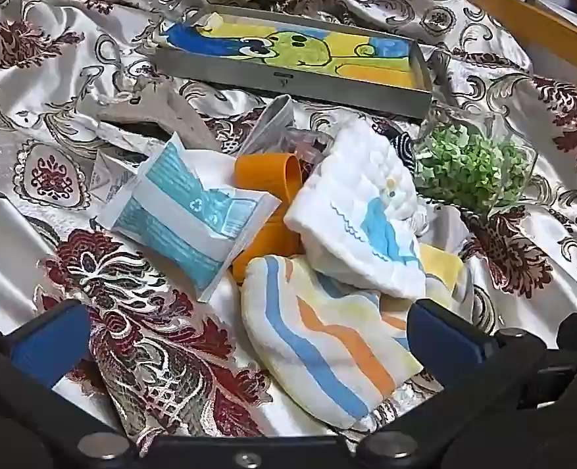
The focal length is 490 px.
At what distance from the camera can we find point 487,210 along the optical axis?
48.2cm

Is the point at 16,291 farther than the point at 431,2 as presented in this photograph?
No

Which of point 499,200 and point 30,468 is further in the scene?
point 499,200

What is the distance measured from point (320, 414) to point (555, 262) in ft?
0.863

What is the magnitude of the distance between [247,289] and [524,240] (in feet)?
0.878

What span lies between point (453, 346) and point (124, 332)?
0.599 feet

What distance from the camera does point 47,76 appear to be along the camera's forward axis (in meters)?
0.459

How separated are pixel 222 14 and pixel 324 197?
581 millimetres

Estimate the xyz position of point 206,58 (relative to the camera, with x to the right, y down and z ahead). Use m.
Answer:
(-0.098, -0.215, 0.568)

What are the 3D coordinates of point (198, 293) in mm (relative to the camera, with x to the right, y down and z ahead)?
(-54, 36, 293)

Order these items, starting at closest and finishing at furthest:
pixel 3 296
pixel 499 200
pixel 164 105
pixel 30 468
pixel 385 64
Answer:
pixel 30 468 < pixel 3 296 < pixel 164 105 < pixel 499 200 < pixel 385 64

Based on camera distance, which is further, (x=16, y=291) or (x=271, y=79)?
(x=271, y=79)

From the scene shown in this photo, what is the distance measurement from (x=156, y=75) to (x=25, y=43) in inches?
6.67

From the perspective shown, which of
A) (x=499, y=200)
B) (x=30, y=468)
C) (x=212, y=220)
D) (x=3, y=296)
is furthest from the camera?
(x=499, y=200)

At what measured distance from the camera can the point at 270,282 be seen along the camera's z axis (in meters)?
0.280

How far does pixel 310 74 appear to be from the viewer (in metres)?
0.574

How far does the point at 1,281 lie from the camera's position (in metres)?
0.233

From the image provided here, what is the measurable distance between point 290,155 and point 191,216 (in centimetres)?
10.0

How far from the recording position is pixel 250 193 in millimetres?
292

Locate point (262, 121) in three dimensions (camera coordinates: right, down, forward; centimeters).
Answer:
(-2.2, -9.8, 41.8)

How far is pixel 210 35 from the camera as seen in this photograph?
726mm

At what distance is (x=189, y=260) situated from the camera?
10.98 inches

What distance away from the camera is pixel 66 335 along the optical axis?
11.6 centimetres
